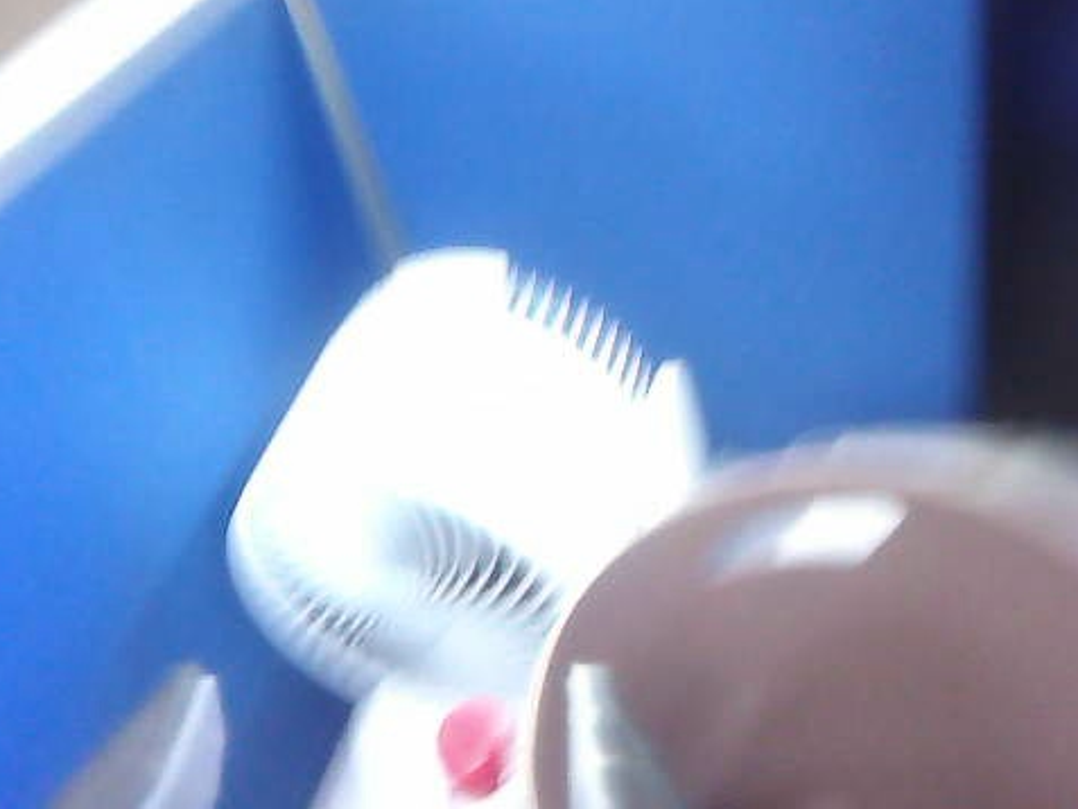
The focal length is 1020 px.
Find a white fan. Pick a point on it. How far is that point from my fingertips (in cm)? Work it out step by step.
Where the fingertips would meet: at (388, 680), depth ≈ 9.5 cm
White fan: at (482, 435), depth ≈ 47.4 cm
Ahead = object depth - fingertip depth = 47.4 - 9.5 = 37.9 cm
Right of the fingertips ≈ 0.6 cm
Down from the fingertips ≈ 3.9 cm
Distance = sqrt(ahead^2 + right^2 + down^2) = sqrt(37.9^2 + 0.6^2 + 3.9^2) = 38.1 cm
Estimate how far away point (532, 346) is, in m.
0.526
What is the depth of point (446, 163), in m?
0.670
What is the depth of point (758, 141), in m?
0.589
